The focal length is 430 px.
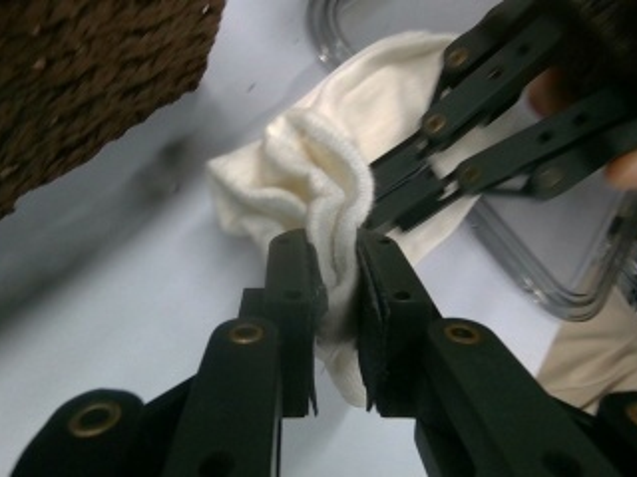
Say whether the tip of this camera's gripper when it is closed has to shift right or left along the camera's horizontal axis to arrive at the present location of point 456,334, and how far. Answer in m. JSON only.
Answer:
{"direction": "right", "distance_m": 0.020}

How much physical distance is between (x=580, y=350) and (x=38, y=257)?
38.0 centimetres

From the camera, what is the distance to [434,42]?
143 mm

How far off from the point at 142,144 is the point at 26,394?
85mm

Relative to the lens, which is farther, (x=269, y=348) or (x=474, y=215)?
(x=474, y=215)

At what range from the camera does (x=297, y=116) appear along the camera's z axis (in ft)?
0.354

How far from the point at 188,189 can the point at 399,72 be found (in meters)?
0.084

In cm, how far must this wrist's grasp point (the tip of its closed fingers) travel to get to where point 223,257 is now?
4.9

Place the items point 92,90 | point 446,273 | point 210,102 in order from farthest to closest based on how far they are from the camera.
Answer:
point 446,273, point 210,102, point 92,90

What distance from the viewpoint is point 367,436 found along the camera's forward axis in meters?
0.154

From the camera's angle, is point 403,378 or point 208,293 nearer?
point 403,378

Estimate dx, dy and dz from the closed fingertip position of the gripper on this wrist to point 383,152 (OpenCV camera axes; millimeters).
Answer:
(19, -36, 29)

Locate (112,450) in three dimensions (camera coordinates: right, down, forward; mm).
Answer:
(-24, 25, 48)

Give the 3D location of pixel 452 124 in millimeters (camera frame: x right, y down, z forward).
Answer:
(42, -37, 140)

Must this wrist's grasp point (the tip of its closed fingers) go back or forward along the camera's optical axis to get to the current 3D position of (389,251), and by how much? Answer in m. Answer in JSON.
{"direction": "back", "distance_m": 0.024}

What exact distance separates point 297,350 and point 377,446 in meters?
0.103

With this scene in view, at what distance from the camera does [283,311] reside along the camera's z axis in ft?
0.232

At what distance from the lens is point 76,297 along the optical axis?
0.410 feet

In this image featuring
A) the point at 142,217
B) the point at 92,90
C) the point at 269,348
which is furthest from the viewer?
the point at 142,217

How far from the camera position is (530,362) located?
0.195m

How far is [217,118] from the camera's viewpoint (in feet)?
0.526

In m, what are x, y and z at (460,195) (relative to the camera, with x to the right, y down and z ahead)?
(0.046, -0.014, 0.144)

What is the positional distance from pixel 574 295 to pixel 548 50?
12.4 centimetres

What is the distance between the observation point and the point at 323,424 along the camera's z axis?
0.148 metres

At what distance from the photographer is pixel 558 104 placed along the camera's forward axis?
15.7 cm

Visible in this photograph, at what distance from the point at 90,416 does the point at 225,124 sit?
12.6cm

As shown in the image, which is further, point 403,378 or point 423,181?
point 423,181
